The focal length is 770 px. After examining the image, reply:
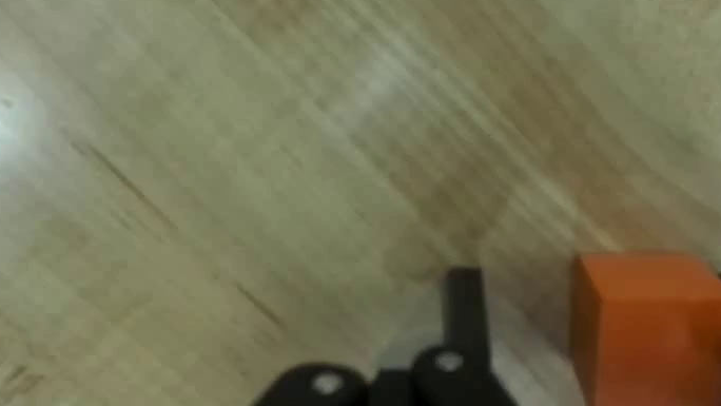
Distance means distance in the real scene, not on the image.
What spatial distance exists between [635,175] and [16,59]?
12.6cm

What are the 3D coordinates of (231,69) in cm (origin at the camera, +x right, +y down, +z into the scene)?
(-2.5, -2.6, 16.0)

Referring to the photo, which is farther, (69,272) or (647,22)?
(69,272)

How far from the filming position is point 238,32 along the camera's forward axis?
0.158m

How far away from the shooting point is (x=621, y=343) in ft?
0.453

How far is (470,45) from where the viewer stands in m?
0.154

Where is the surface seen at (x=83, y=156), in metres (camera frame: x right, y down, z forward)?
(-0.056, -0.009, 0.167)

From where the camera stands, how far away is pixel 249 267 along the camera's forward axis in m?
0.170

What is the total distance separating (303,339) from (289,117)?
0.049 m

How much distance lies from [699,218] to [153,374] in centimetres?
12.4

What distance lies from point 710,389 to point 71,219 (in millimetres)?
134

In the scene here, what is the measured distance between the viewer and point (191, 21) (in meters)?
0.158

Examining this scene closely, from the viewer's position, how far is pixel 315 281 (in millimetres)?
169

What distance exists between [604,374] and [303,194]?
0.071 meters

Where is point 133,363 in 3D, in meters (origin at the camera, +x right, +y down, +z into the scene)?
(-0.050, 0.036, 0.178)

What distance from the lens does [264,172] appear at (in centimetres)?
16.4

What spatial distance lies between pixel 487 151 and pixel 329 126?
0.107ft

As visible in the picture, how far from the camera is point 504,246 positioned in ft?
0.534

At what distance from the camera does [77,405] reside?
181mm
